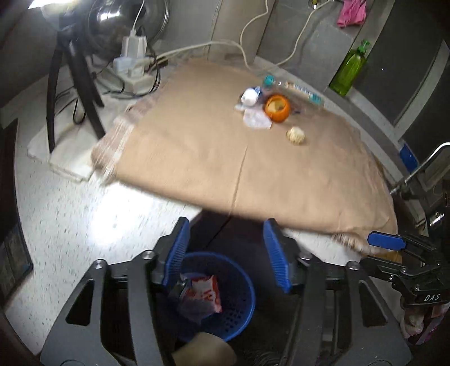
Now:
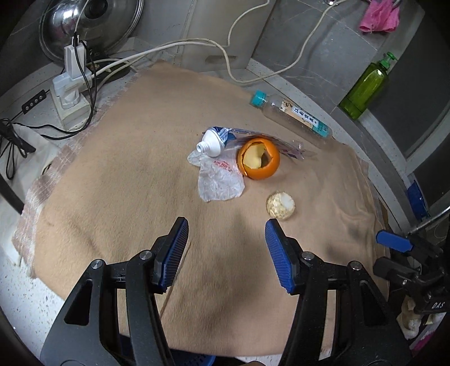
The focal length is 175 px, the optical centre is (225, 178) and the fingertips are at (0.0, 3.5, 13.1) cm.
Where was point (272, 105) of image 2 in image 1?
[279, 84]
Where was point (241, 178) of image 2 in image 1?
[269, 118]
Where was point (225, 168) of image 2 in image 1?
[258, 112]
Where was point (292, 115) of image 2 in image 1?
[293, 90]
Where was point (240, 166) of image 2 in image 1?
[266, 112]
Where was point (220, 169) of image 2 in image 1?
[256, 112]
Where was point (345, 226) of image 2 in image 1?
[344, 156]
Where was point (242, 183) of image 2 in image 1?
[269, 121]
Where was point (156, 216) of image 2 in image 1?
[223, 133]
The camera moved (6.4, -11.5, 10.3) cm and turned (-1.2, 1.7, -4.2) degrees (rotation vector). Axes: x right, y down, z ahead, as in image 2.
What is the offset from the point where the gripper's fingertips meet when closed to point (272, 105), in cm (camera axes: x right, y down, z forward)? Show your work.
Same point in image 1: (279, 84)
Lens distortion: too large to triangulate
Estimated depth ≈ 30.5 cm
Right of the camera ≈ 9.2 cm
Down from the camera ≈ -14.2 cm
Offset = (right, down, depth) - fingertips = (9.2, -14.2, 30.5) - (0.0, 3.5, 13.1) = (9.2, -17.7, 17.4) cm
Would the fingertips close on that exact spot? no
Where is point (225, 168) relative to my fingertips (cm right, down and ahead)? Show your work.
Same point in image 1: (258, 112)
Lens distortion: too large to triangulate
Estimated depth ≈ 20.7 cm
Right of the camera = (x - centre x) · depth / focal length = (225 - 225) · 20.7 / 175 = 0.0 cm
Down from the camera = (y - centre y) · depth / focal length = (168 - 178) · 20.7 / 175 = -1.2 cm
Offset = (right, down, depth) - fingertips = (0.0, -1.2, 20.7) - (0.0, 3.5, 13.1) = (0.0, -4.7, 7.6) cm
Would the fingertips close on that exact spot? no
